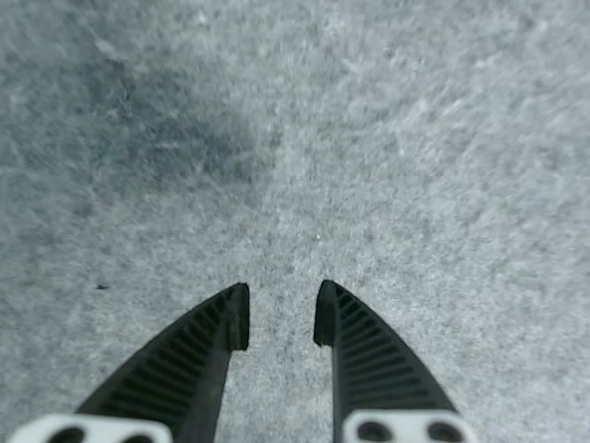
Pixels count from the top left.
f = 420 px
How far would I have to move to get from the spot at pixel (135, 213) to the spot at pixel (176, 32) in a straight line?
[A] 12.0 centimeters [B] 18.9 centimeters [C] 29.7 centimeters [D] 7.6 centimeters
[D] 7.6 centimeters
Camera-wise, the spot at pixel (538, 343) or the spot at pixel (403, 389), which is closer?
[A] the spot at pixel (538, 343) [B] the spot at pixel (403, 389)
[B] the spot at pixel (403, 389)
How far is the spot at pixel (569, 153) from the spot at pixel (538, 343)?
[A] 8.2 centimeters [B] 13.0 centimeters
[A] 8.2 centimeters
Has the spot at pixel (176, 32) got more than 10 centimeters of space between it and the camera?
[A] No [B] Yes
[B] Yes
how far apart the spot at pixel (403, 389) and the spot at pixel (194, 58)
[A] 8.9 centimeters [B] 14.4 centimeters [C] 5.5 centimeters [D] 23.3 centimeters
[B] 14.4 centimeters
